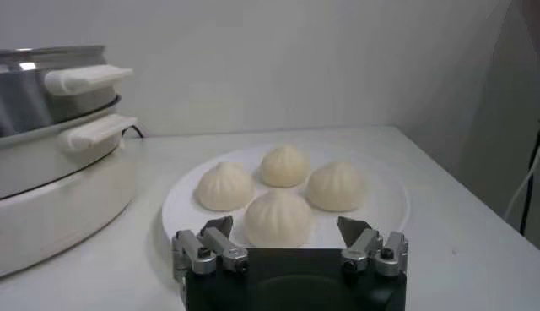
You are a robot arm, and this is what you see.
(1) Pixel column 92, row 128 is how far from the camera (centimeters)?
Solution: approx. 30.9 cm
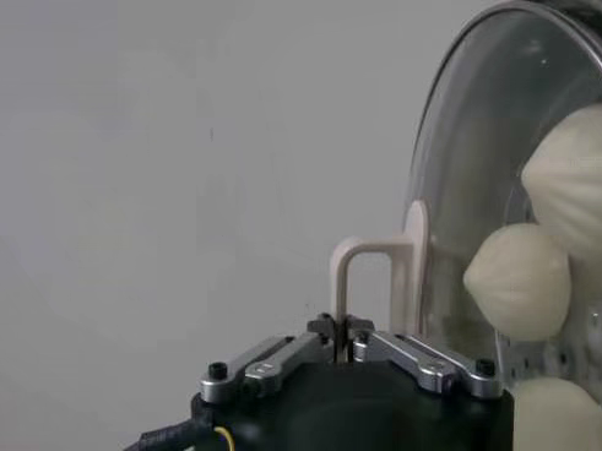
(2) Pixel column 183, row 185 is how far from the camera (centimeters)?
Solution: approx. 55.9 cm
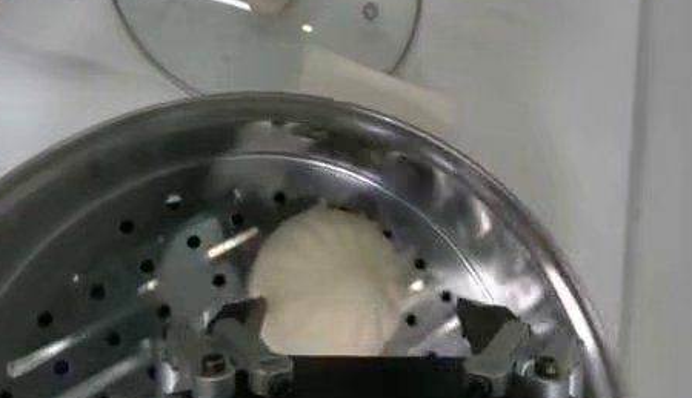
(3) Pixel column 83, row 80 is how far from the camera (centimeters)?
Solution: approx. 40.8 cm
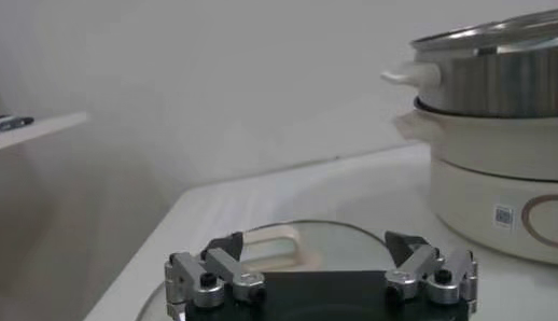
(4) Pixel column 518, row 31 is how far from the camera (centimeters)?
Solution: approx. 27.2 cm
